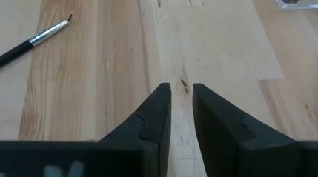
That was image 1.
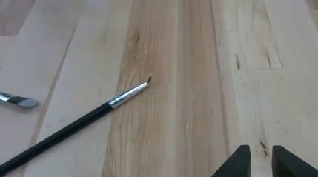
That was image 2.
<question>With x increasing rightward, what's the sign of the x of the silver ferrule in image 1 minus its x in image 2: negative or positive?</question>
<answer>Negative</answer>
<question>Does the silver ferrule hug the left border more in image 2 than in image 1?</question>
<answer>No</answer>
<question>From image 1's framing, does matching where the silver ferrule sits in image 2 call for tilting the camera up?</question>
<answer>Yes</answer>
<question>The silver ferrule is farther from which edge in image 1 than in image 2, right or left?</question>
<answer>Right</answer>
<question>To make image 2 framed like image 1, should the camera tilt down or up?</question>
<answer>Down</answer>
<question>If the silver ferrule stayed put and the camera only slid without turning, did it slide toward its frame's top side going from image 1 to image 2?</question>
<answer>Yes</answer>
